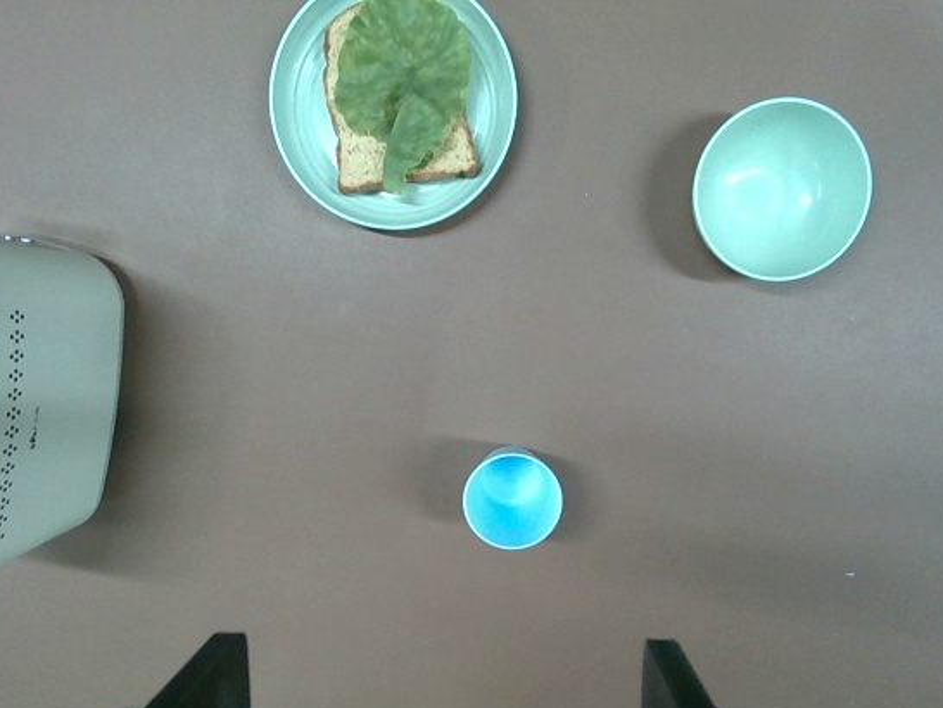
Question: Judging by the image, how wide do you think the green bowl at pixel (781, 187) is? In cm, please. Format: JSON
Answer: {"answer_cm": 13.8}

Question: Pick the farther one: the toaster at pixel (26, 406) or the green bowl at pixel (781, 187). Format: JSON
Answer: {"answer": "green bowl"}

